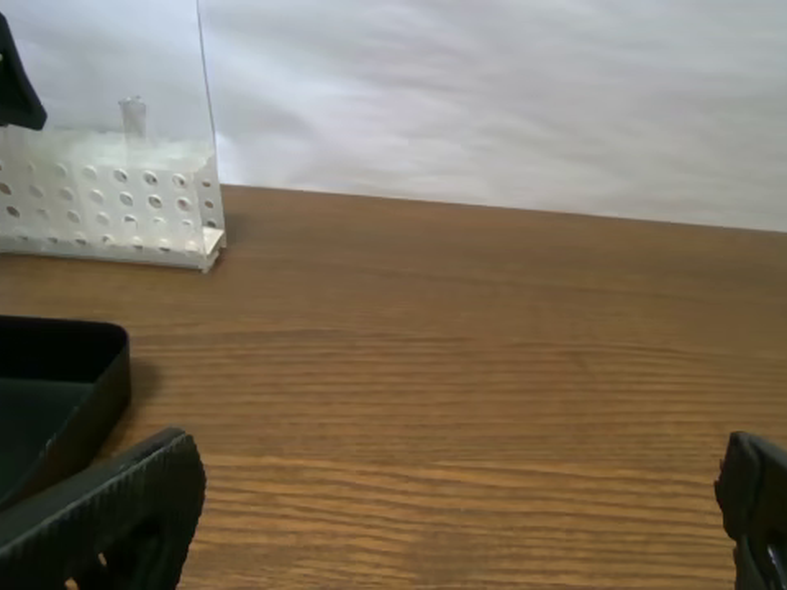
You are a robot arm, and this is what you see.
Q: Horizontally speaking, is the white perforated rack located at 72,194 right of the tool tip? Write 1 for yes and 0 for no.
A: 0
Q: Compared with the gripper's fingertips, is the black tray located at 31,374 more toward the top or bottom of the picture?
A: The black tray located at 31,374 is closer to the top edge than the gripper's fingertips.
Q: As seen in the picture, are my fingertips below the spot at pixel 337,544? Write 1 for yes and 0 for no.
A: 0.
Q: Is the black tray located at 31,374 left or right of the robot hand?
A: The black tray located at 31,374? left.
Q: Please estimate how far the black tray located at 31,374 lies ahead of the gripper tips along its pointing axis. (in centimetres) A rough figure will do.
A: 16 cm from the fingertips.
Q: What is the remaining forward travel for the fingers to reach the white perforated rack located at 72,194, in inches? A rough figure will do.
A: Close to 12 in.
